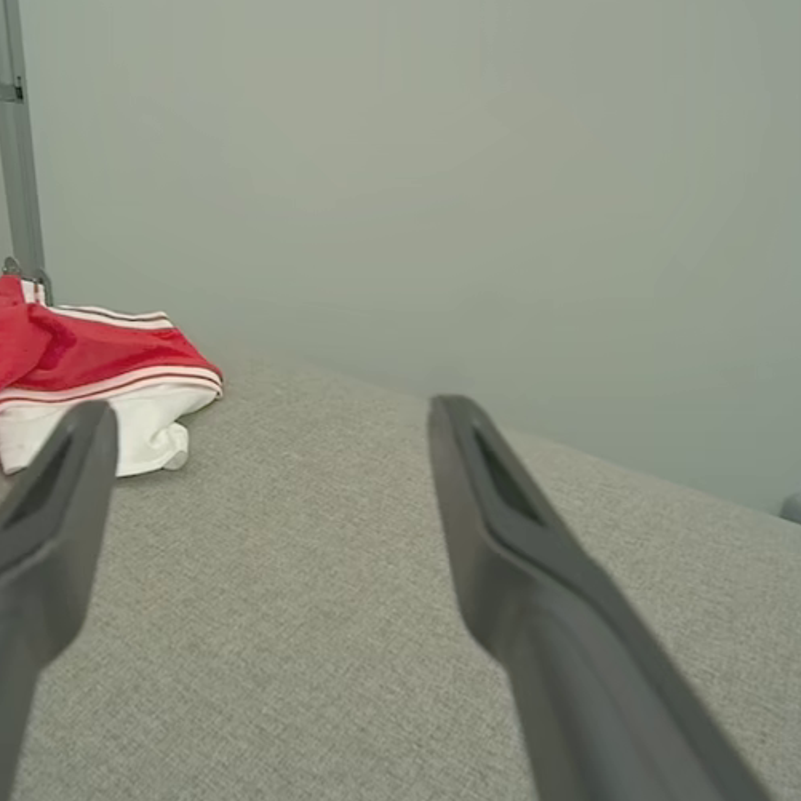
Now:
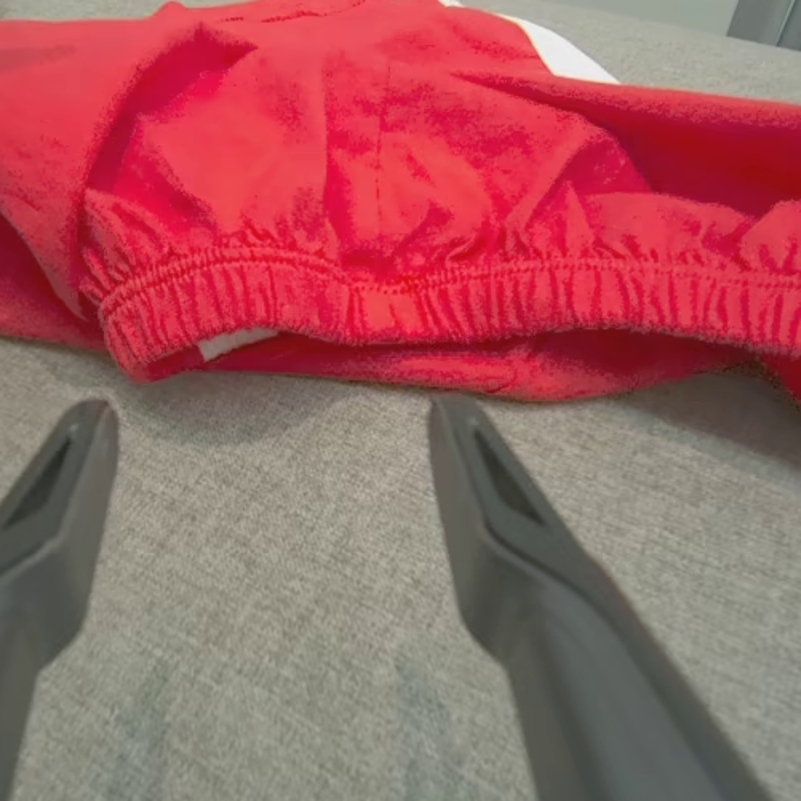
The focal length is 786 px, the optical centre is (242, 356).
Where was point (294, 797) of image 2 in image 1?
out of view
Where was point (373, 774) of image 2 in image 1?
out of view
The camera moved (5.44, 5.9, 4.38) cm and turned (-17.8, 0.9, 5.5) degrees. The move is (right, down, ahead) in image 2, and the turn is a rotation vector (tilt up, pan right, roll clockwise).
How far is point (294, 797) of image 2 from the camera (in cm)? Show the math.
Same point in image 1: out of view, so can't triangulate
Estimated depth ≈ 12.6 cm
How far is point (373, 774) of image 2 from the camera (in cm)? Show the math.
Same point in image 1: out of view, so can't triangulate
Estimated depth ≈ 12.8 cm
